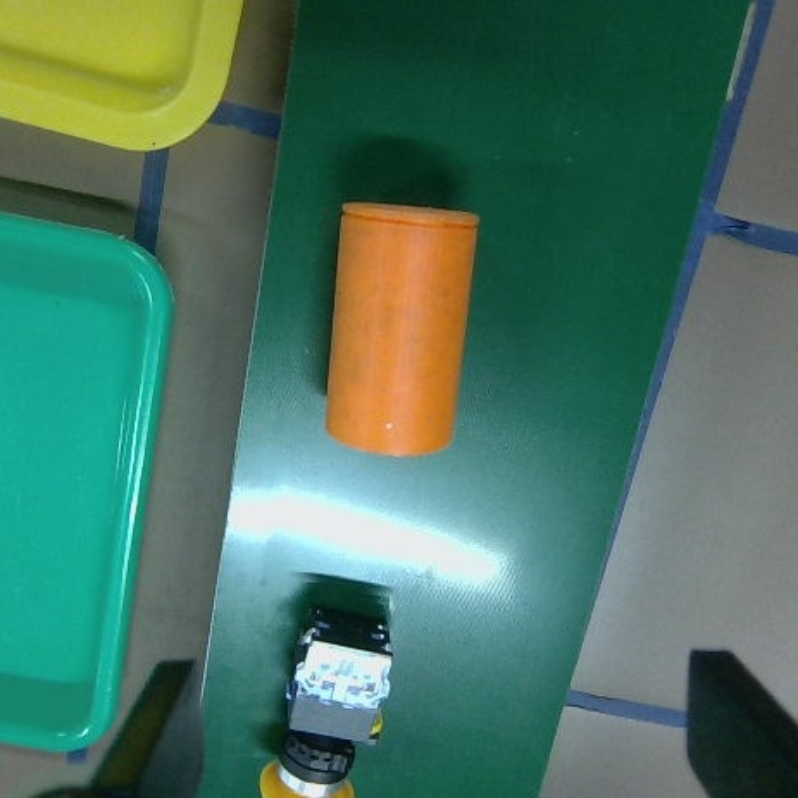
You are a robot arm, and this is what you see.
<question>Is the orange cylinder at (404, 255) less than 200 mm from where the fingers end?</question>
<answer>yes</answer>
